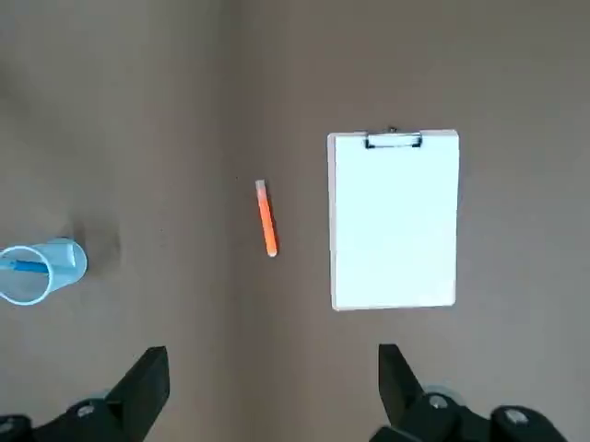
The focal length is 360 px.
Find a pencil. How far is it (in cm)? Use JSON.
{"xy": [267, 217], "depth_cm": 61.0}
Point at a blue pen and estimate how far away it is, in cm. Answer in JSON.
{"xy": [25, 267], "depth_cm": 52.9}
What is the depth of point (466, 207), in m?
0.613
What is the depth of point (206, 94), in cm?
58.9
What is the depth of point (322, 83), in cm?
58.9
